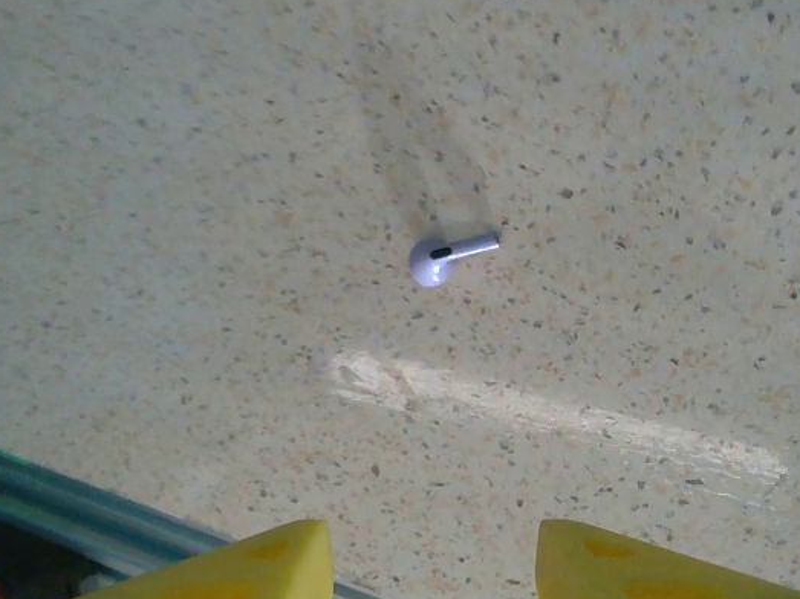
Measured along the approach axis, the fingertips are short of the tiny lavender earbud seen at (x=448, y=259) by 5 inches.
